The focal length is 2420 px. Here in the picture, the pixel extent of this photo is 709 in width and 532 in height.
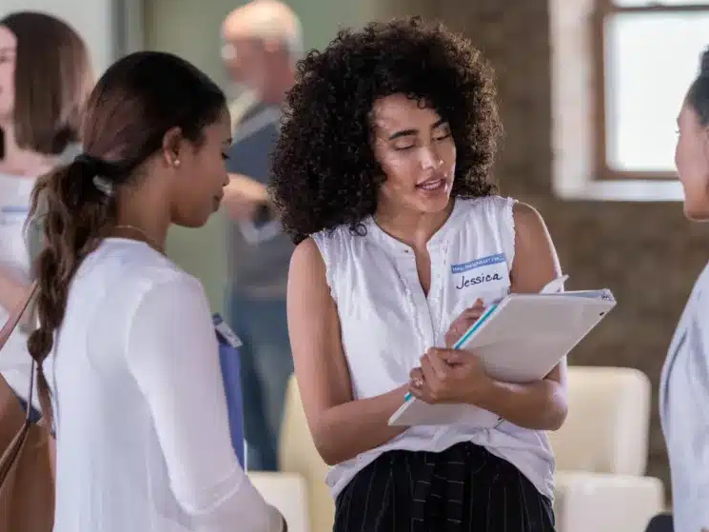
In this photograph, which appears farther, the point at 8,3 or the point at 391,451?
the point at 8,3

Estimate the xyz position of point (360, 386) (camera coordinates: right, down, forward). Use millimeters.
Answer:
(9, 188, 3769)

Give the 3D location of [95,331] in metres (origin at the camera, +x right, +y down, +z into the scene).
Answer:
(-0.34, 0.09, 3.19)

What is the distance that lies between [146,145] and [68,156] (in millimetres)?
2606

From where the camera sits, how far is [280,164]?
415 centimetres

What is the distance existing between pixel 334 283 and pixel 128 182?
0.49m

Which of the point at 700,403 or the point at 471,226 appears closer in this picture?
the point at 700,403

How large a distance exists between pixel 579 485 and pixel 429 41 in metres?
3.29

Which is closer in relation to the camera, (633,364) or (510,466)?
(510,466)

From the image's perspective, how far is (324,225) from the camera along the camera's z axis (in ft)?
13.1

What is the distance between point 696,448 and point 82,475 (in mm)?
821

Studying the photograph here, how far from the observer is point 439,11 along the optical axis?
11.0 meters

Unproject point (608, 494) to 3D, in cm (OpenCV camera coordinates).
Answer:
(75, 67, 713)

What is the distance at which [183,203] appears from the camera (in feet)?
11.5

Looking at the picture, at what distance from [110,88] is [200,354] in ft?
1.61

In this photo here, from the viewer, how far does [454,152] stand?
392 centimetres

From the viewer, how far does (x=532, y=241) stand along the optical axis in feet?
12.4

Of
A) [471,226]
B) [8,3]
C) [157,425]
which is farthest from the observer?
[8,3]

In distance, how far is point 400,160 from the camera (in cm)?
388

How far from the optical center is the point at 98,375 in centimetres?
317

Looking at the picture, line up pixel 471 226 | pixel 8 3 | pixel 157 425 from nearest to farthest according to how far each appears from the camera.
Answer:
pixel 157 425, pixel 471 226, pixel 8 3

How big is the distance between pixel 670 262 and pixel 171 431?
7.81 metres

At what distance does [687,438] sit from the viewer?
3271 millimetres
